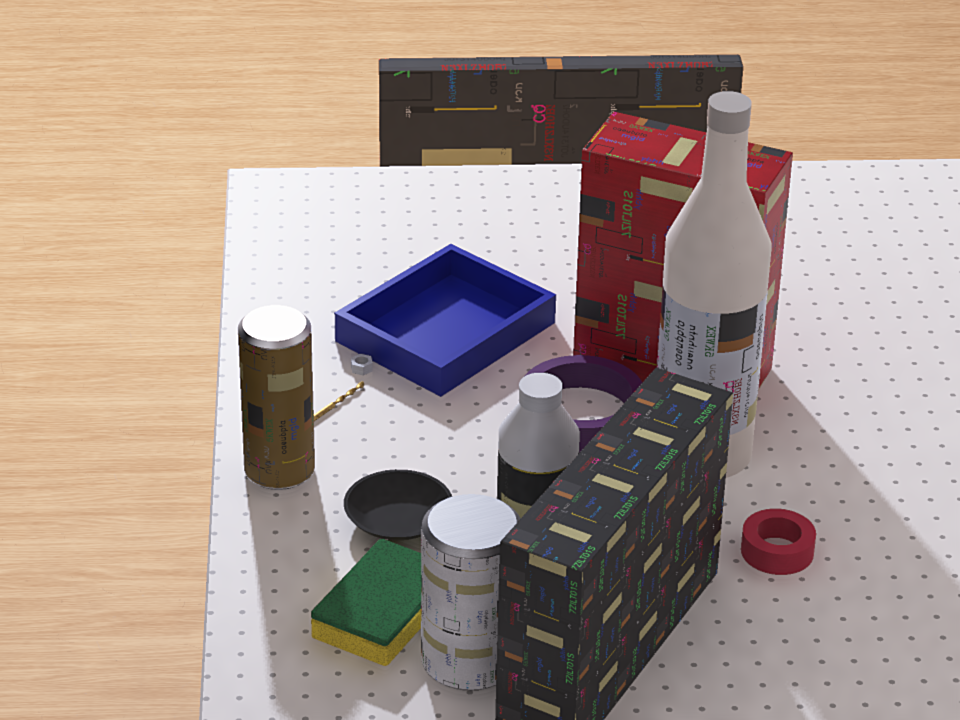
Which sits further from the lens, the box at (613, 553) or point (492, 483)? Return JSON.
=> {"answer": "point (492, 483)"}
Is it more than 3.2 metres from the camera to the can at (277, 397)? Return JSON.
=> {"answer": false}
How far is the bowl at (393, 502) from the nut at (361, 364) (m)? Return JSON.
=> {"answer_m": 0.17}
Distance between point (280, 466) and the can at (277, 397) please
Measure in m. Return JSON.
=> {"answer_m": 0.06}
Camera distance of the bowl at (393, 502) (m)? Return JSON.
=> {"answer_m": 1.89}
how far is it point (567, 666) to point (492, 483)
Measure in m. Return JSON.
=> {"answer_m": 0.30}
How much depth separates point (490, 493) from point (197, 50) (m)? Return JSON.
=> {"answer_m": 2.32}
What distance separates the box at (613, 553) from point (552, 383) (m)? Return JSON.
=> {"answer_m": 0.20}
